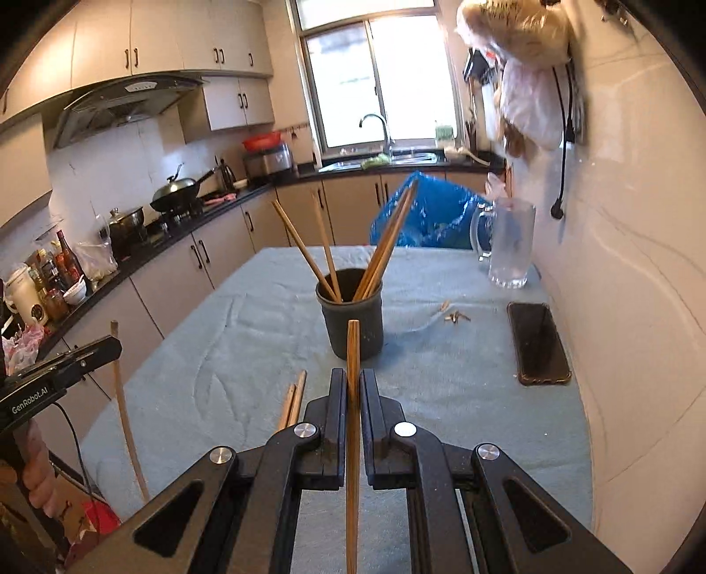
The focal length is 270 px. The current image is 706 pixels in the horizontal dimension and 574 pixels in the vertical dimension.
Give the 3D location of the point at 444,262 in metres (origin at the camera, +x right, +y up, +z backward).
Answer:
(0.202, 0.091, -0.540)

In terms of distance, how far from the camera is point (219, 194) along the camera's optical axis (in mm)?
1717

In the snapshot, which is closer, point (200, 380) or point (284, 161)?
point (200, 380)

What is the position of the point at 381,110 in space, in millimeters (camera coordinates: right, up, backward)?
(252, 1462, -1639)

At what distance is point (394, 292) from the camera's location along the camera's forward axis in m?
0.478

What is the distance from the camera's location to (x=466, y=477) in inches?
2.40

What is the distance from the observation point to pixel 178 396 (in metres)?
0.337

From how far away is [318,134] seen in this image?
190.4 cm

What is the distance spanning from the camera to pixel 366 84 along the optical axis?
1.571 meters

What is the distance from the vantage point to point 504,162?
3.664ft

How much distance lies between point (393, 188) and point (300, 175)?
623mm

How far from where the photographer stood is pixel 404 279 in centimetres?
50.6

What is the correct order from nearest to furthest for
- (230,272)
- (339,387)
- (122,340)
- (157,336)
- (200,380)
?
(339,387) → (200,380) → (122,340) → (157,336) → (230,272)

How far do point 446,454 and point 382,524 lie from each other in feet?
0.622

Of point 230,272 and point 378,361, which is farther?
point 230,272

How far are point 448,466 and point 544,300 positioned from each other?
1.512ft

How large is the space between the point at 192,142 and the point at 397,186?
148.4cm
